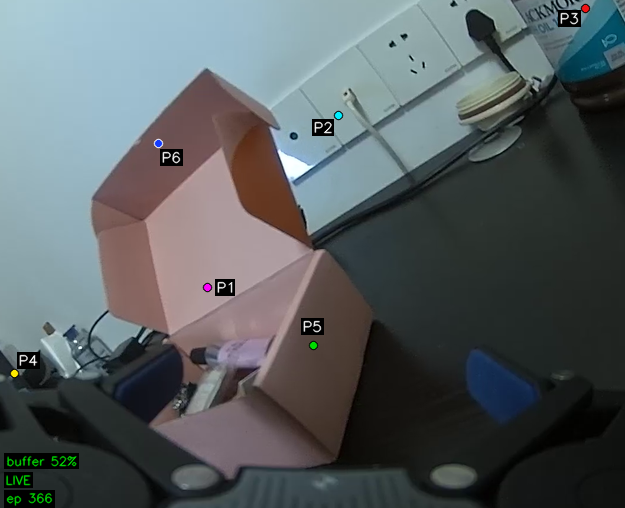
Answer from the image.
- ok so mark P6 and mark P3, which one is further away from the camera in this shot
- mark P6
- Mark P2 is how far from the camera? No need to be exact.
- Close to 20 inches.
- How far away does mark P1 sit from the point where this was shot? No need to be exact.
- I'd say 13 inches.
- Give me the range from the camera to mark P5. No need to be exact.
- Roughly 8 inches from the viewpoint.
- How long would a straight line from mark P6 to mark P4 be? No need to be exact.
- It's about 26 inches.
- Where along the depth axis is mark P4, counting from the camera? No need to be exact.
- Depth: 27 inches.
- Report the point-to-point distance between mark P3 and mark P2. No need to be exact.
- Best guess: 13 inches.
